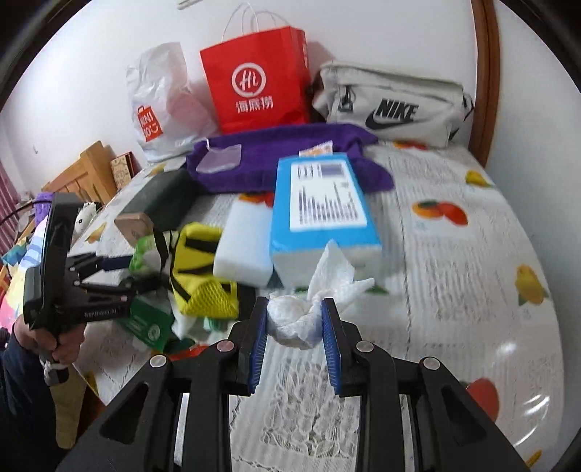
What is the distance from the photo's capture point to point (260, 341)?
0.286ft

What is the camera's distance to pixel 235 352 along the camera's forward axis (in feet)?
0.242

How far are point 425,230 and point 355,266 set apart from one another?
4.88 inches

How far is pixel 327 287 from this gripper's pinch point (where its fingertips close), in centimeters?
2.2

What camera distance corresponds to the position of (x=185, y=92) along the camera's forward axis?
422mm

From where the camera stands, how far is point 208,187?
33.0cm

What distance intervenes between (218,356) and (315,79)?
1.906 ft

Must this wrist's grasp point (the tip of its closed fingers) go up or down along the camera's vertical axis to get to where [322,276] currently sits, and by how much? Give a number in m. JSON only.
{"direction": "up", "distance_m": 0.018}

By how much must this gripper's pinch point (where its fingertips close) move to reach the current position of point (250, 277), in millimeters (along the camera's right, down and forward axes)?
(-39, -11, 55)

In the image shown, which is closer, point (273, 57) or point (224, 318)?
point (224, 318)

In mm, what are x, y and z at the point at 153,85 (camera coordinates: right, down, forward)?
(-346, -394, 353)

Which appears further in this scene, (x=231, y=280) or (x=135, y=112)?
(x=135, y=112)

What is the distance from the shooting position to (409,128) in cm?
38.2

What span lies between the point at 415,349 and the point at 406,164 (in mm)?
324

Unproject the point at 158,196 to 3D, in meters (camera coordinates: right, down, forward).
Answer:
(-0.188, -0.069, 0.259)

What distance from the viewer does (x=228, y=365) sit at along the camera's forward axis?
0.070 m

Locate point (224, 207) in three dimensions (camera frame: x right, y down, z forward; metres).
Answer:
(-0.106, -0.059, 0.320)

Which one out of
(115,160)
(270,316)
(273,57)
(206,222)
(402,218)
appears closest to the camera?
(270,316)

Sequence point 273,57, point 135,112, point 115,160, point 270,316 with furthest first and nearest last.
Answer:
1. point 115,160
2. point 135,112
3. point 273,57
4. point 270,316

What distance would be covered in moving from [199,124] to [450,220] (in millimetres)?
588

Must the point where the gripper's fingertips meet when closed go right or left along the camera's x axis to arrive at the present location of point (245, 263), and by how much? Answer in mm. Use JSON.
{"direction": "left", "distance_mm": 41}

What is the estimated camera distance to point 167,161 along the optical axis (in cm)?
52.1

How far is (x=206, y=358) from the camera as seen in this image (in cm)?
6.7

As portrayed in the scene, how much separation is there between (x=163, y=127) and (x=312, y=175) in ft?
1.512

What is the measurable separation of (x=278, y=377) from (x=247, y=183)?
260 millimetres

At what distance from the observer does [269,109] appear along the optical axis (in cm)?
44.7

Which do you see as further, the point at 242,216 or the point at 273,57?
the point at 273,57
